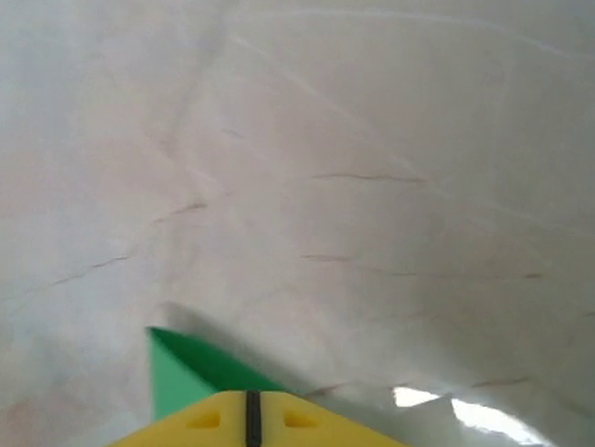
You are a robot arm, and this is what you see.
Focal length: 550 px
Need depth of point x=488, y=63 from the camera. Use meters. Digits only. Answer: 0.085
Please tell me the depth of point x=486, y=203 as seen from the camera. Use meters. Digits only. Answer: 0.090
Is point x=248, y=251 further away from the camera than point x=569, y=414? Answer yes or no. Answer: Yes.
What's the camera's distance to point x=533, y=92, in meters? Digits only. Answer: 0.082
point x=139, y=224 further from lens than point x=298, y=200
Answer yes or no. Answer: Yes.
